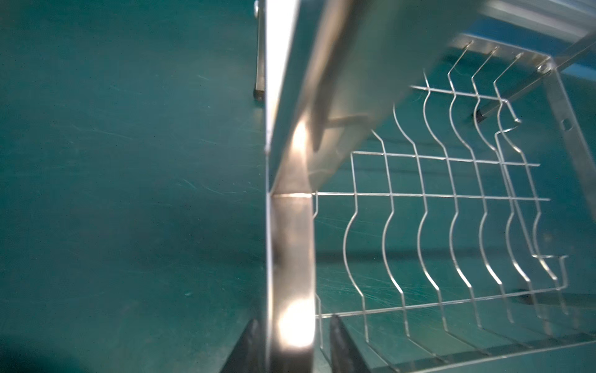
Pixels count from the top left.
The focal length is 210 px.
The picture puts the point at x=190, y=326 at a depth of 17 cm.
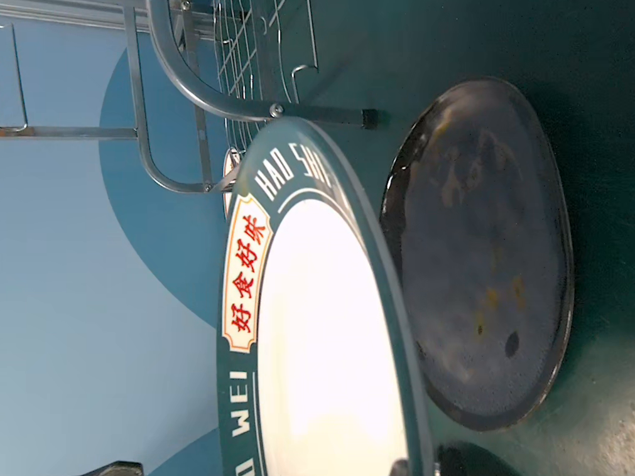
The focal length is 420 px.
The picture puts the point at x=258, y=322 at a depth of 22 cm.
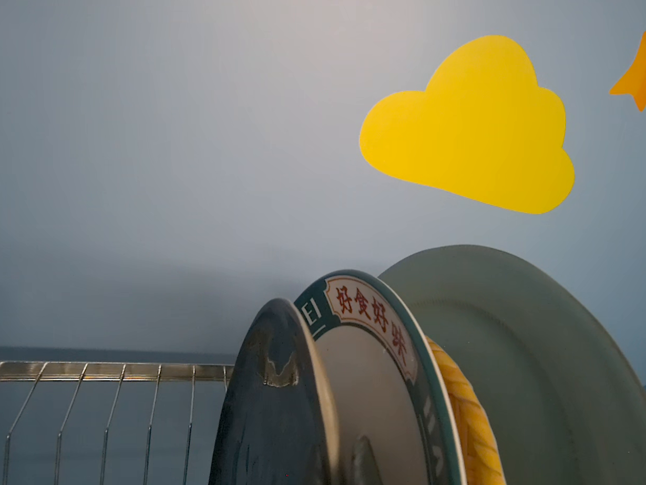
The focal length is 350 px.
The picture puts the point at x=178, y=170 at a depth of 27 cm.
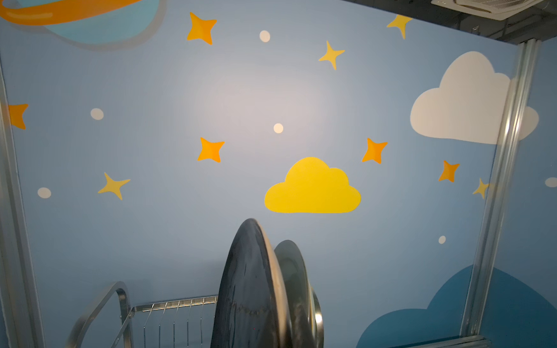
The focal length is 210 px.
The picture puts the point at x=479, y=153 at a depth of 64 cm.
